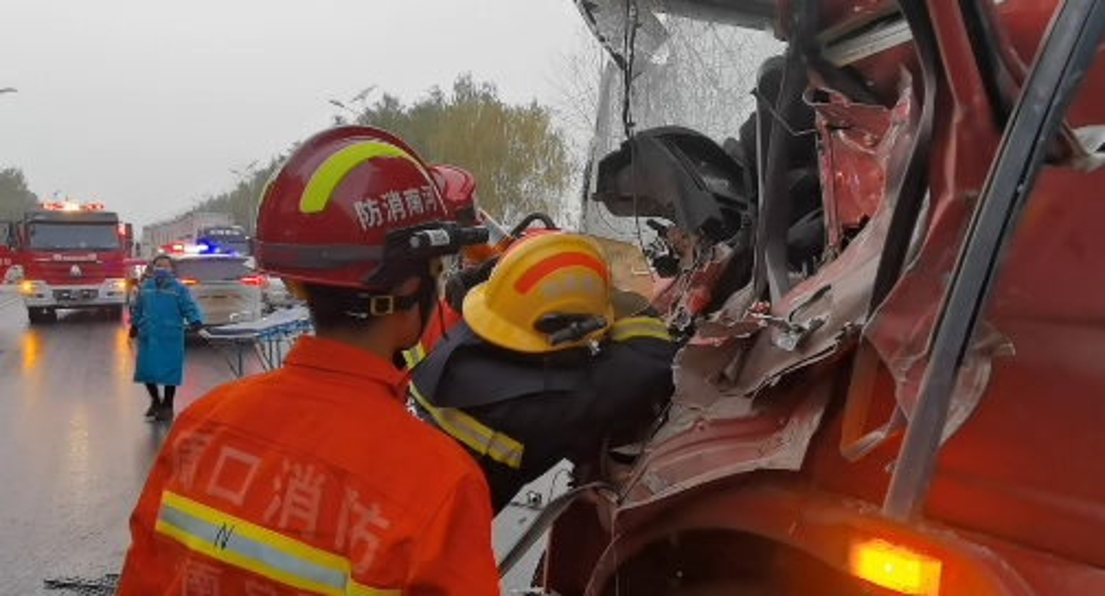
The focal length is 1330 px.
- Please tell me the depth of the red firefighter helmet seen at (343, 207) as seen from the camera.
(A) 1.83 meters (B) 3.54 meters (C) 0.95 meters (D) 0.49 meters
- (A) 1.83 meters
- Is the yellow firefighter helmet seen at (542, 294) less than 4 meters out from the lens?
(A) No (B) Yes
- (B) Yes
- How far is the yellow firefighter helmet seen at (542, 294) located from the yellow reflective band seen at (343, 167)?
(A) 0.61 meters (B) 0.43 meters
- (A) 0.61 meters
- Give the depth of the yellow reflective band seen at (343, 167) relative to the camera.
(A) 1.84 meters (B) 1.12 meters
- (A) 1.84 meters
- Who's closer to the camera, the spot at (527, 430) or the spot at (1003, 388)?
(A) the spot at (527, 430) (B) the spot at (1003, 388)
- (B) the spot at (1003, 388)
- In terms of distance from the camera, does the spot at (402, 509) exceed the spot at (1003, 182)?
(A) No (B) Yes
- (B) Yes
